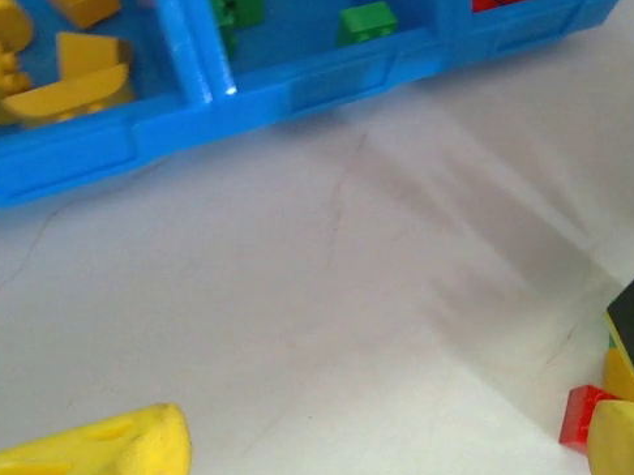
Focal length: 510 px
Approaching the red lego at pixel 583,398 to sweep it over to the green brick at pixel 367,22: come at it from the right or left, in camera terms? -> right
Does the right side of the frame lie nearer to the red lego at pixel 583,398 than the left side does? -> yes
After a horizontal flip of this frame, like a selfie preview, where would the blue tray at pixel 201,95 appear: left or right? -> right
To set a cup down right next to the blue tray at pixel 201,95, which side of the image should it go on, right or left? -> left
